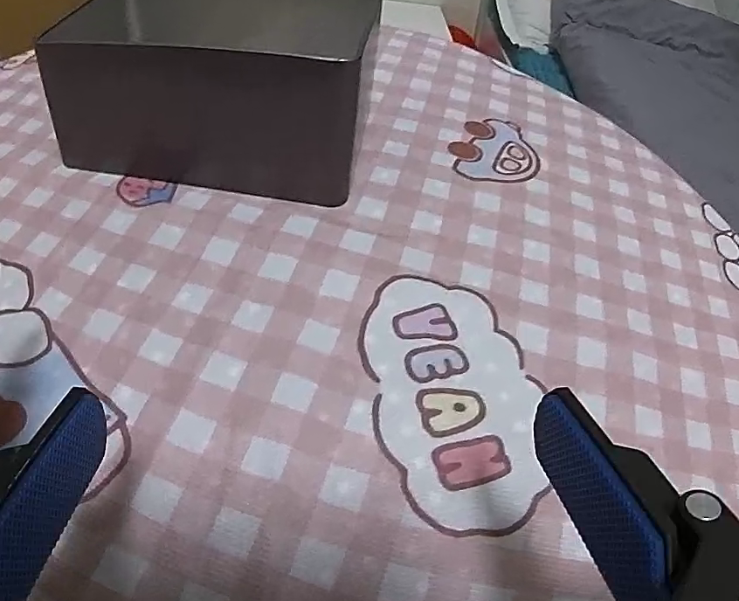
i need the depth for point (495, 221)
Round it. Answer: ~9 inches
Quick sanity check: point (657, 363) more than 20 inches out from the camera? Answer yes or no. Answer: no
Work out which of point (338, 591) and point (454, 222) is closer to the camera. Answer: point (338, 591)
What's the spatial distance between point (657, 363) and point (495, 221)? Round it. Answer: ~4 inches
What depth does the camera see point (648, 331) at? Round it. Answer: ~8 inches
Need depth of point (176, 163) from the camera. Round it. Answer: ~8 inches
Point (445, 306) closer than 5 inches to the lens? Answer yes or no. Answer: no
